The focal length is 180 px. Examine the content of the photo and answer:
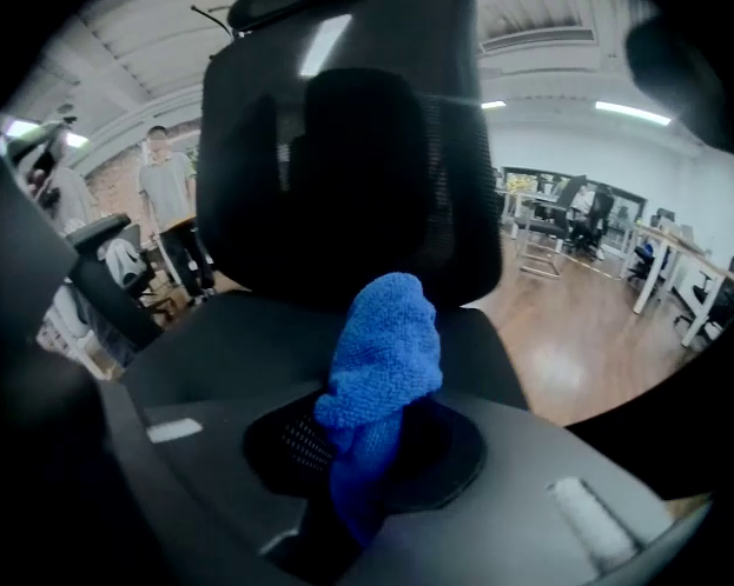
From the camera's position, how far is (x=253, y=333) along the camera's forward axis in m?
0.216

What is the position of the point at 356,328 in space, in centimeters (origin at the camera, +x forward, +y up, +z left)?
(8.7, -1.8, 0.5)

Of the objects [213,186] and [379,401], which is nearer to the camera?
[379,401]

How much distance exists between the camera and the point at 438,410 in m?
0.061

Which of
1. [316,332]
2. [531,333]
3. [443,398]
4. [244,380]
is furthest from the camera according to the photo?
[531,333]

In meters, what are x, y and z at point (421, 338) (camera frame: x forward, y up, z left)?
(0.081, -0.021, -0.026)

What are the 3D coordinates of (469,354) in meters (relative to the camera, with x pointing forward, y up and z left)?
(0.151, -0.059, -0.097)

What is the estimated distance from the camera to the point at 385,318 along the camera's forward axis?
8.3 centimetres

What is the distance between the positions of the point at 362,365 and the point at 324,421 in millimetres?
30

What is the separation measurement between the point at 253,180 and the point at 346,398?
0.262m

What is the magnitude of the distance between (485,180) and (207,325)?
0.410 meters

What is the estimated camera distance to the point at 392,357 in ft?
0.243

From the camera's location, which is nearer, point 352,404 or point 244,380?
point 352,404

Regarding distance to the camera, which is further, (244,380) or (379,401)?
(244,380)

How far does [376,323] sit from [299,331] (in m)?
0.167

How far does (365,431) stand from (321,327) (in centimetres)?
16.9

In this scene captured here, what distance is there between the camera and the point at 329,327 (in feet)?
0.731

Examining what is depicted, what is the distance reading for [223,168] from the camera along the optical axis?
176 millimetres

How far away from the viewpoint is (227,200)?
202 mm

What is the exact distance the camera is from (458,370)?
0.138 metres

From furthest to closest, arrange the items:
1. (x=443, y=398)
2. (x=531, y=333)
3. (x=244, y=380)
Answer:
(x=531, y=333)
(x=244, y=380)
(x=443, y=398)

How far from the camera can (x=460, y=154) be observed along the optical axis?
0.126 meters

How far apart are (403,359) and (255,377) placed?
16.6cm
